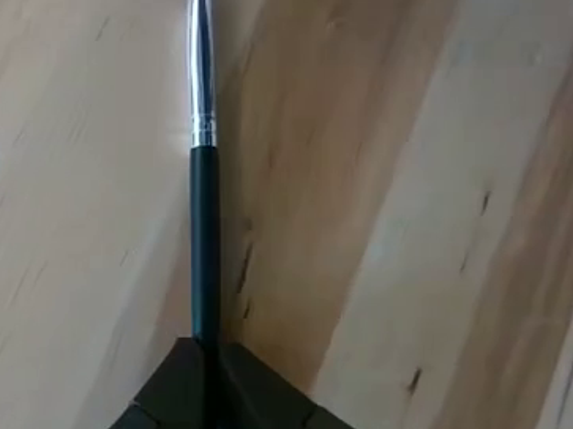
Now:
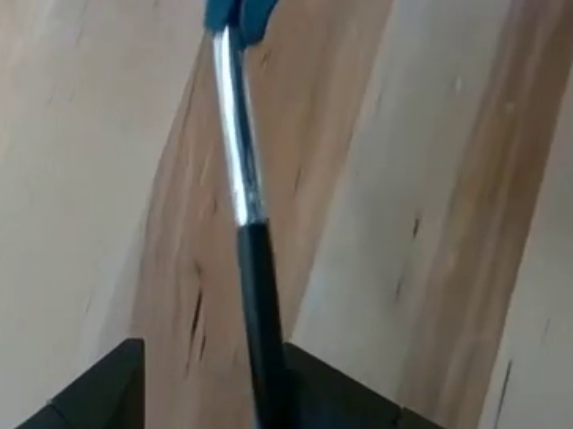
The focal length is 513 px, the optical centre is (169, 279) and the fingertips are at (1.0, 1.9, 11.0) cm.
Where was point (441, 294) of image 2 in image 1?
[508, 272]
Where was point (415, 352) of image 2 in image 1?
[478, 327]
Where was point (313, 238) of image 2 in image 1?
[375, 202]
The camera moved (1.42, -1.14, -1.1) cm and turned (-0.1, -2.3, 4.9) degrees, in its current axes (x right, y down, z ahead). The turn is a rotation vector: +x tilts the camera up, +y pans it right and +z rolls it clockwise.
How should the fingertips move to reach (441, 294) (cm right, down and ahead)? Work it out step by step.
In image 1: (508, 272)
Lens distortion: small
With the camera's turn undone = (508, 272) rotated by (0.1, 2.3, -4.9) degrees = (536, 240)
Shift in x = 536 − 441 = 95 px
Pixels from centre = 536 − 169 = 367 px
Depth = (focal length × move right − pixels from centre × move ahead) ÷ shift = (513 × 1.42 − 367 × (-1.1)) ÷ 95 = (728.46 − (-403.7)) ÷ 95 = 1132.16 ÷ 95 = 11.9 cm
Right of the camera = (x − centre x) × depth ÷ focal length = (441 − 169) × 11.9 ÷ 513 = 6.3 cm
Down from the camera = (y − centre y) × depth ÷ focal length = (294 − 279) × 11.9 ÷ 513 = 0.3 cm
From the fingertips = (right, down, depth) − fingertips = (6.3, 0.3, 11.9) − (1.0, 1.9, 11.0) = (5.3, -1.6, 0.9) cm
Is that point where the fingertips would close? no
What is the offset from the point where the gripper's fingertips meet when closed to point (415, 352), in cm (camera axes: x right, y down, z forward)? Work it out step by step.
In image 1: (478, 327)
Lens distortion: small
With the camera's turn undone = (478, 327) rotated by (0.1, 2.3, -4.9) degrees = (510, 299)
Shift in x = 510 − 415 = 95 px
Pixels from centre = 510 − 169 = 341 px
Depth = (focal length × move right − pixels from centre × move ahead) ÷ shift = (513 × 1.42 − 341 × (-1.1)) ÷ 95 = (728.46 − (-375.1)) ÷ 95 = 1103.56 ÷ 95 = 11.6 cm
Right of the camera = (x − centre x) × depth ÷ focal length = (415 − 169) × 11.6 ÷ 513 = 5.6 cm
Down from the camera = (y − centre y) × depth ÷ focal length = (352 − 279) × 11.6 ÷ 513 = 1.7 cm
From the fingertips = (right, down, depth) − fingertips = (5.6, 1.7, 11.6) − (1.0, 1.9, 11.0) = (4.6, -0.2, 0.6) cm
Is that point where the fingertips would close? maybe
